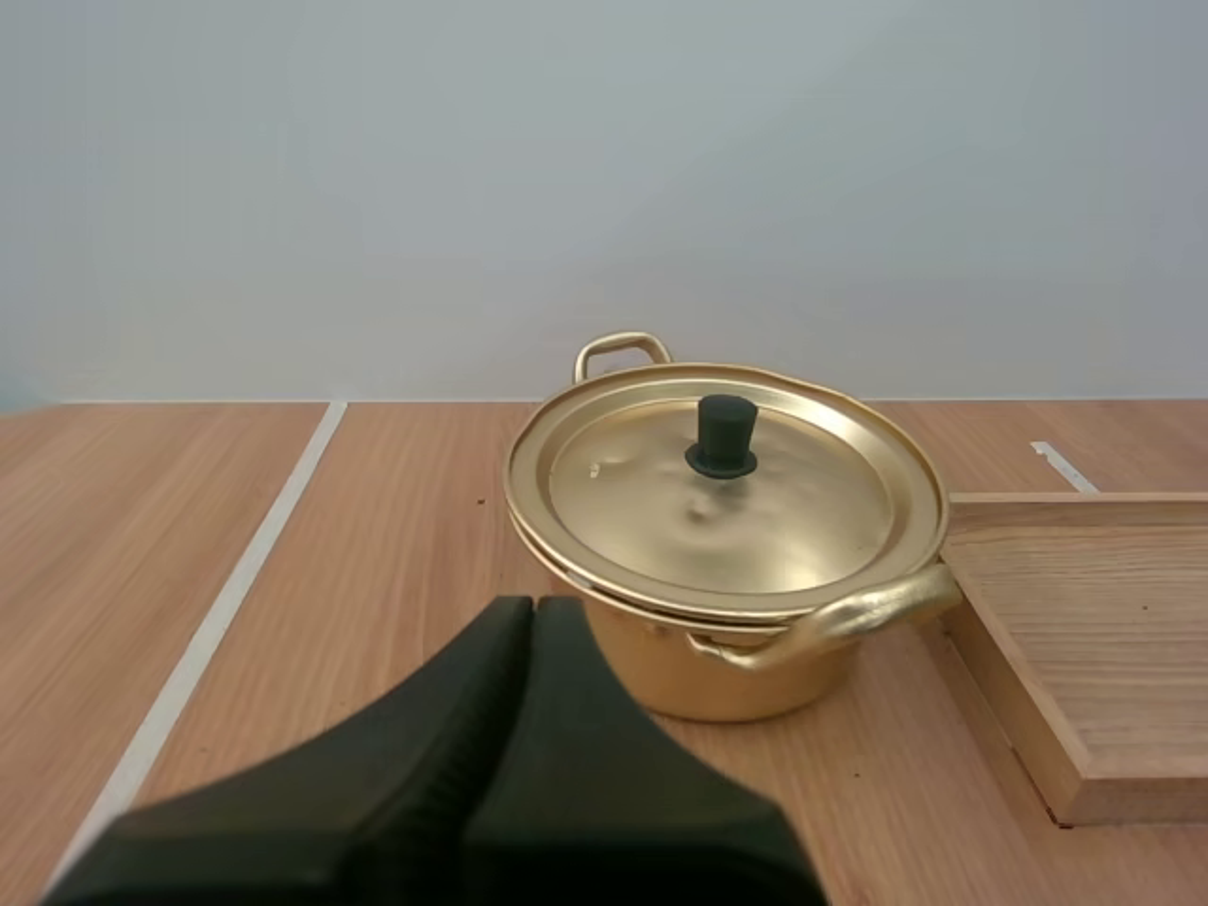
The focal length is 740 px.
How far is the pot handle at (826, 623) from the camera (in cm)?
21.6
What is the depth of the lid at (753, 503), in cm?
28.3
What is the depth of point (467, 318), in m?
0.464
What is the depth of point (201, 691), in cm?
28.1
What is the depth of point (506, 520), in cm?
38.1
